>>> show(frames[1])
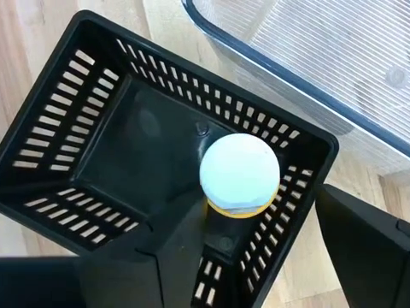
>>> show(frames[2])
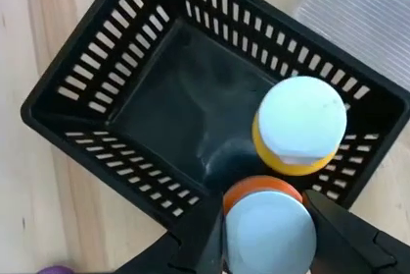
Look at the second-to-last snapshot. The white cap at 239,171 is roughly 2.8 cm across.
